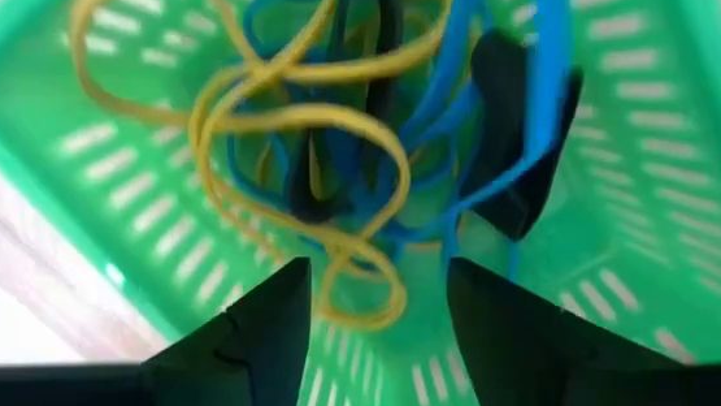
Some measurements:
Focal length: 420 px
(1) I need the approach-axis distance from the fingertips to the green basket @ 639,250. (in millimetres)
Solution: about 14 millimetres
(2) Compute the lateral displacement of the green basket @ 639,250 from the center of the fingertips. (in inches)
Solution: 3.0 inches to the right
